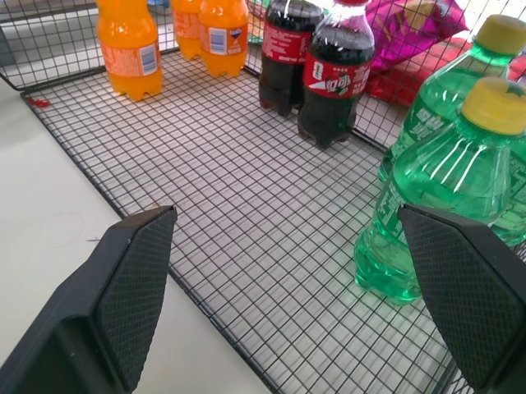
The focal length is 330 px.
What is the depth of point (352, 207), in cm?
30.7
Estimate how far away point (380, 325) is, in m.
0.233
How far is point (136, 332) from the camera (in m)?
0.070
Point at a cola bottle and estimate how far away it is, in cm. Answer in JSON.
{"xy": [340, 52], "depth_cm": 27.7}
